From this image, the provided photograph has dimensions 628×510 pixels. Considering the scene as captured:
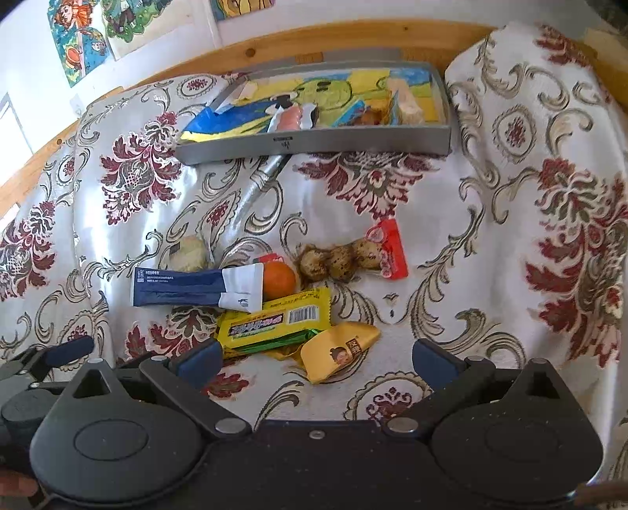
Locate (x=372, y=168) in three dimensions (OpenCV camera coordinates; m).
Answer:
(0.055, -0.102, 0.278)

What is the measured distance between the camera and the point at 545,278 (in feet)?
0.556

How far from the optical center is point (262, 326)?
234 mm

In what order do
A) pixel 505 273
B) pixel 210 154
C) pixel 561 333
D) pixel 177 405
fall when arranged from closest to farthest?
pixel 177 405 → pixel 561 333 → pixel 505 273 → pixel 210 154

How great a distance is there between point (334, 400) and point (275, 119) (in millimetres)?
341

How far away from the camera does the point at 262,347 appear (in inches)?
8.93

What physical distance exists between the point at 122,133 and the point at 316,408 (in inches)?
19.02

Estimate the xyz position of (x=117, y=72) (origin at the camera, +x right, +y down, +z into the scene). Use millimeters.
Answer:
(-520, -514, 495)

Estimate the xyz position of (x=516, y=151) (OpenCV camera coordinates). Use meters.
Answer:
(0.211, -0.126, 0.240)

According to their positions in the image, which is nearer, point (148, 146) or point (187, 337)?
point (187, 337)

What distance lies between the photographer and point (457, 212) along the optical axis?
24.7 centimetres

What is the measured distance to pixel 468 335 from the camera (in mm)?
187

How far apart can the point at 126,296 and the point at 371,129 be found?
1.082 feet

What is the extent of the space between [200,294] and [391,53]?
477 millimetres

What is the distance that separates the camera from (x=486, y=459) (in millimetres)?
38

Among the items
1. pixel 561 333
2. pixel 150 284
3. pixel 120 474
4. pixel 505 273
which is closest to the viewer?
pixel 120 474

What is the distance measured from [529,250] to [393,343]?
0.429ft

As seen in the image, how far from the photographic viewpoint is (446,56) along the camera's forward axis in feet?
1.195

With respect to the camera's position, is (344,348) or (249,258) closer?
(344,348)

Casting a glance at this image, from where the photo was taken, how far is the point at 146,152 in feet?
1.193

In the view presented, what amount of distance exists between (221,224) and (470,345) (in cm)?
25.6

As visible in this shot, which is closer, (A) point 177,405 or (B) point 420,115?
(A) point 177,405

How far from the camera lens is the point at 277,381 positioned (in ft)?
0.692
